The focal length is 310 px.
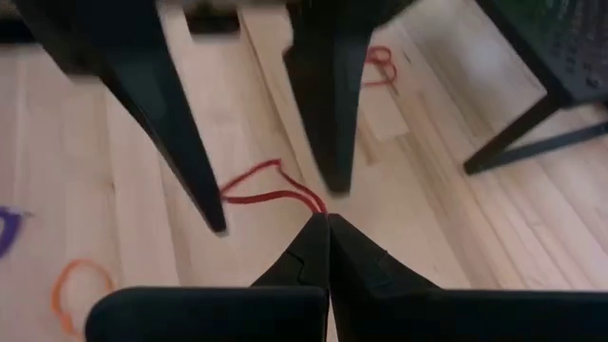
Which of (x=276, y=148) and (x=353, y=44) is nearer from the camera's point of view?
(x=353, y=44)

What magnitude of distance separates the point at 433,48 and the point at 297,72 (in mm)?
347

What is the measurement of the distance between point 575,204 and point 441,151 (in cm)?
14.6

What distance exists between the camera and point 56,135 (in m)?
0.328

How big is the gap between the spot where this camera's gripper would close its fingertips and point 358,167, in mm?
225

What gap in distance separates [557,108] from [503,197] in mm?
129

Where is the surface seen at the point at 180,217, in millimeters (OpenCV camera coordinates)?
(-117, 42, 295)

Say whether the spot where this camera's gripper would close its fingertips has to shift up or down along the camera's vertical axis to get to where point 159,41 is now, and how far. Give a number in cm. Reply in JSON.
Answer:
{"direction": "up", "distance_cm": 5.4}

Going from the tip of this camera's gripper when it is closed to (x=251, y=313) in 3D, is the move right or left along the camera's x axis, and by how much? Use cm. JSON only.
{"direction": "left", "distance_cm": 1.6}

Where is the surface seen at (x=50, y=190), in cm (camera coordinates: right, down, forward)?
(-24.8, 1.7, 30.1)

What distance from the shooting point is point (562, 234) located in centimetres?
30.5

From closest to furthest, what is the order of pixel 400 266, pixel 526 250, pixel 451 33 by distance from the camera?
pixel 400 266 < pixel 526 250 < pixel 451 33

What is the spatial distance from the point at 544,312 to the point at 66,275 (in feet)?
1.115

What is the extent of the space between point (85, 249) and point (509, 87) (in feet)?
1.647

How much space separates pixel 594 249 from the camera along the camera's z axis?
30.0cm

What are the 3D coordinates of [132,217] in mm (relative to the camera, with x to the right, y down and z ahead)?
(-162, 42, 293)

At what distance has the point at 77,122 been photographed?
1.101 feet

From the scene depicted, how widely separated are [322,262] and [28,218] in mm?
344

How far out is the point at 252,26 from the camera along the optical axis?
408mm

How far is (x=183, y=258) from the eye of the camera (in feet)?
0.917

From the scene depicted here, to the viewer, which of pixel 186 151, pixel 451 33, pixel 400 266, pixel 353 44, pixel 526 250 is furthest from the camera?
pixel 451 33

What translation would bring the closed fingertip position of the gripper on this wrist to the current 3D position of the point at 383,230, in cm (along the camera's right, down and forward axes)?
(6.9, 3.7, 19.0)

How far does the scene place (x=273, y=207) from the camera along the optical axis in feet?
0.997

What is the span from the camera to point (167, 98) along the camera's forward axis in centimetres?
8.5

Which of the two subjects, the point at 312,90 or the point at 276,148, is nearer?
the point at 312,90

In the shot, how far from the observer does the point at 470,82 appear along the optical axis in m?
0.384

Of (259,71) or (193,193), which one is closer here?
(193,193)
